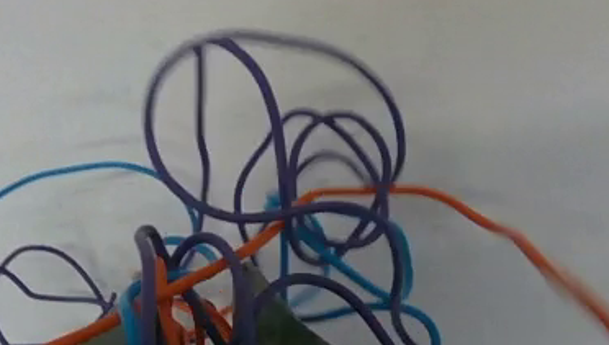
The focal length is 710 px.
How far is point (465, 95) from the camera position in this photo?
20.2 cm

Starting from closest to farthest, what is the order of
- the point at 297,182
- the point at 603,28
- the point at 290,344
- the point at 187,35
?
1. the point at 290,344
2. the point at 603,28
3. the point at 297,182
4. the point at 187,35

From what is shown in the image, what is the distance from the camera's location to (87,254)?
23.7 cm

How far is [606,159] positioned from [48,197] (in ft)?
0.58

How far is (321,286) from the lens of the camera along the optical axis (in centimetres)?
20.1

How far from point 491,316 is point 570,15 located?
0.08 m

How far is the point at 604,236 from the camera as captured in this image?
18.6 centimetres

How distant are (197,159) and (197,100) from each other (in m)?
0.02

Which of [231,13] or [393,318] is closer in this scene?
[393,318]

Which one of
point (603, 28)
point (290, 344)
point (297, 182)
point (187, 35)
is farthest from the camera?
point (187, 35)

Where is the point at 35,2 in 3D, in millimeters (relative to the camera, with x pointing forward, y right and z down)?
(260, -104, -66)

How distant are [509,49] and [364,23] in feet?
0.14

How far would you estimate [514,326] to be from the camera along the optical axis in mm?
190

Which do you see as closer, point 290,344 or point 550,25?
point 290,344

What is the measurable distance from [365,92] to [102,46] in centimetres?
9.9

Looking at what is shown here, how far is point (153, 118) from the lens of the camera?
235mm

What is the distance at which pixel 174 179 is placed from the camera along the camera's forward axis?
22.9cm

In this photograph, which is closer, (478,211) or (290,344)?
(290,344)

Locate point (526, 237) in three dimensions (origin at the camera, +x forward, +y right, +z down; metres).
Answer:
(0.192, 0.056, 0.017)

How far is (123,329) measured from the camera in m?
0.10

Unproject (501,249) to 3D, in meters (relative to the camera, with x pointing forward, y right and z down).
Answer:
(0.194, 0.050, 0.020)

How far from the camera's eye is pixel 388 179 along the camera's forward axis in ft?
0.68

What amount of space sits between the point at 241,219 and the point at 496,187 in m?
0.07
